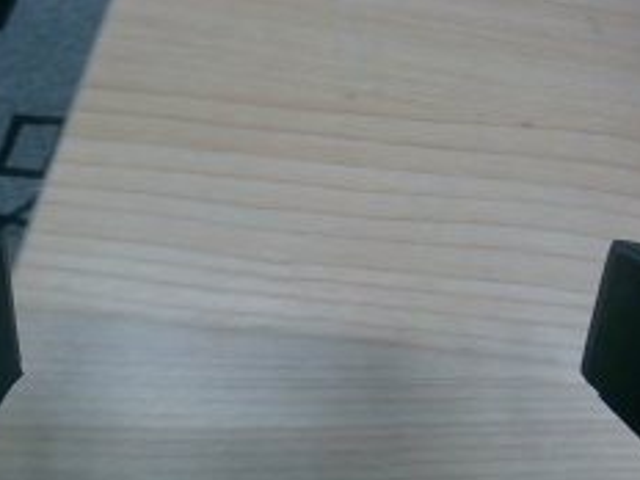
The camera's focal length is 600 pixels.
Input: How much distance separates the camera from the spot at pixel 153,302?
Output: Approx. 13.3 centimeters
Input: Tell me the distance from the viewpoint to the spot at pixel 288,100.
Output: Approx. 18.1 centimeters
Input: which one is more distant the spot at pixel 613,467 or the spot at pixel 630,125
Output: The spot at pixel 630,125
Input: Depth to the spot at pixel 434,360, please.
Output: Approx. 13.8 centimeters
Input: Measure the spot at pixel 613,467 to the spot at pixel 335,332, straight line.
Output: Approx. 6.3 centimeters
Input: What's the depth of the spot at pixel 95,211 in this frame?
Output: Approx. 14.3 centimeters
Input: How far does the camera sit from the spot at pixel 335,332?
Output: Approx. 13.7 centimeters
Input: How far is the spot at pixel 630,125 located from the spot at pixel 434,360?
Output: Approx. 11.4 centimeters
